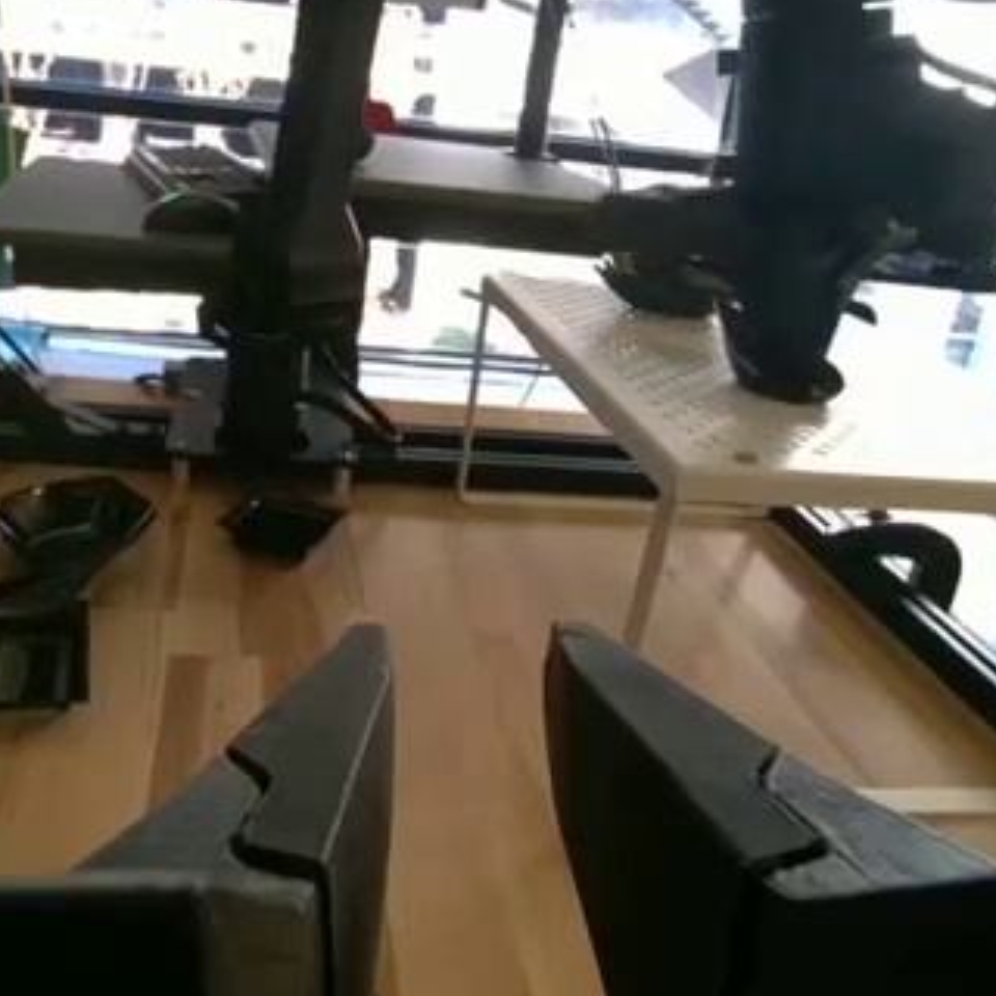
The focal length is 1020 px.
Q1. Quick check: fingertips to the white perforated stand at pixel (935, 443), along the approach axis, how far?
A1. 0.290 m or so.

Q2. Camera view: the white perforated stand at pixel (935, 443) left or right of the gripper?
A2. Hmm, right.

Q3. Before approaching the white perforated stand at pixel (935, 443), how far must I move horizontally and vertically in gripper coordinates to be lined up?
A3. The gripper should go 0.210 m to the right and 0.069 m down.

